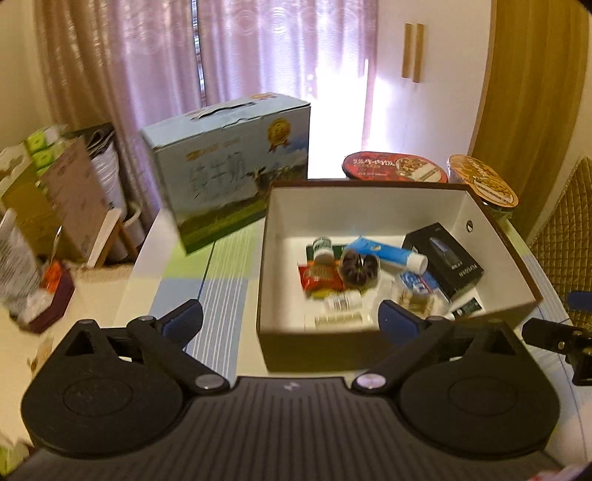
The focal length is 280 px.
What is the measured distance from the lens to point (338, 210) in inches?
16.25

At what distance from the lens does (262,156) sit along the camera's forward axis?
41.3cm

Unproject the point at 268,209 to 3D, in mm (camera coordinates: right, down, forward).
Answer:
(-34, -36, 353)

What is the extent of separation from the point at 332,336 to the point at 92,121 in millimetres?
1534

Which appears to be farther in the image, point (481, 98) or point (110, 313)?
point (110, 313)

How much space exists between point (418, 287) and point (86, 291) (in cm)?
88.1

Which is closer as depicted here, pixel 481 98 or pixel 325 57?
pixel 481 98

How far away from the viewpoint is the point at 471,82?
0.508 metres

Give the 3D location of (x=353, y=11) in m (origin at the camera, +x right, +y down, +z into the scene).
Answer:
(0.250, -0.979, 0.880)

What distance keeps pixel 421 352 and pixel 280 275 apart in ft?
1.114

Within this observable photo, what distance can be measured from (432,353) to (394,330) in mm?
41

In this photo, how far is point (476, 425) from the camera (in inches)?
1.51

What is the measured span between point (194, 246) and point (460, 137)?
27.30 inches

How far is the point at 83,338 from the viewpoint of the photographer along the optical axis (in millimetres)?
69

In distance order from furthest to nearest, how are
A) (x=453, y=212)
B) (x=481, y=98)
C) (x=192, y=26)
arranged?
1. (x=192, y=26)
2. (x=481, y=98)
3. (x=453, y=212)

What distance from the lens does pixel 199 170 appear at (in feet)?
1.161

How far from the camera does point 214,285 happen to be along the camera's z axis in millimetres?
389

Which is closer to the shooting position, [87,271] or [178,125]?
[178,125]

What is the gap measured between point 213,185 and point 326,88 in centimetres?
98.8

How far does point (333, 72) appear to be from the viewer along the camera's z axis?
1073 mm

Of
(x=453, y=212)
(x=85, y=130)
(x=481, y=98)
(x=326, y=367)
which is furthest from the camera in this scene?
(x=85, y=130)

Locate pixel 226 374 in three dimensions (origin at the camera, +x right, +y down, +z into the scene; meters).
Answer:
(-0.082, 0.164, 0.295)

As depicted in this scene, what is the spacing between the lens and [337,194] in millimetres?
392
